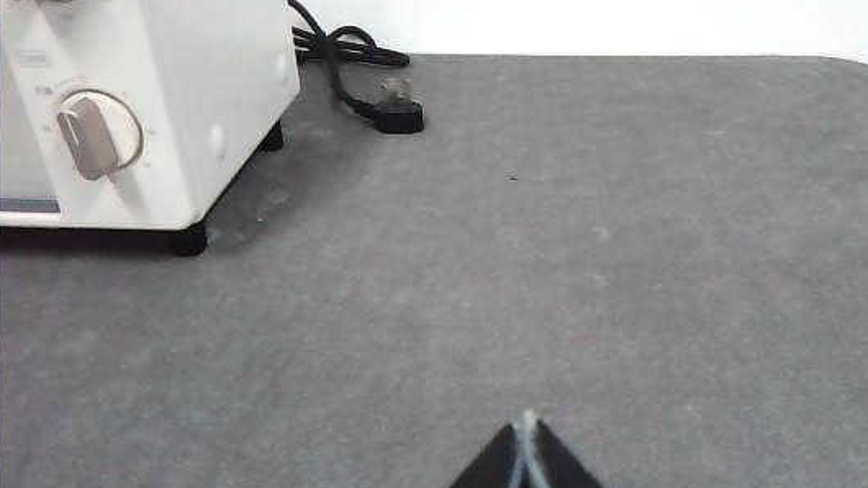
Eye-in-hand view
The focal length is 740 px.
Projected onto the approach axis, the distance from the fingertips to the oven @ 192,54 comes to 261 millimetres.
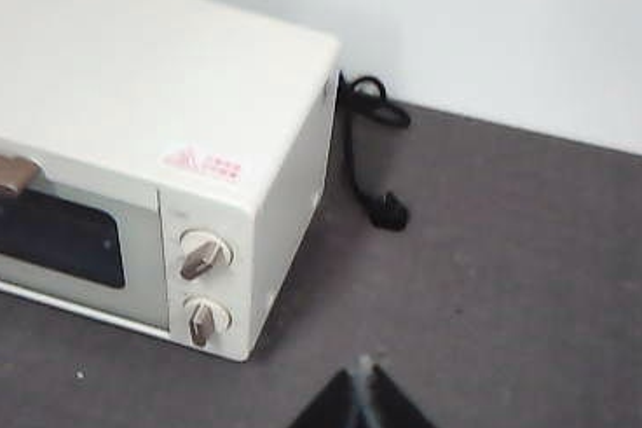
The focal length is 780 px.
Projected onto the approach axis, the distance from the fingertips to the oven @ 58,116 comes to 395 millimetres.
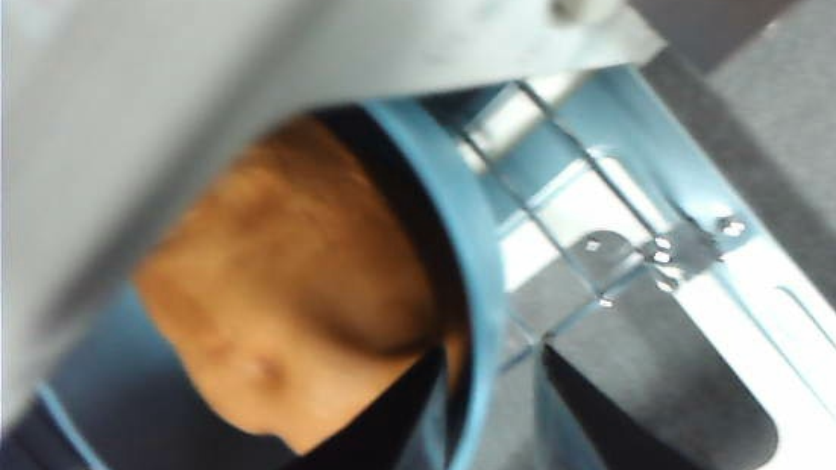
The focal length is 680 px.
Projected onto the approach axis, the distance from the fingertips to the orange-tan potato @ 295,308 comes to 7 millimetres.
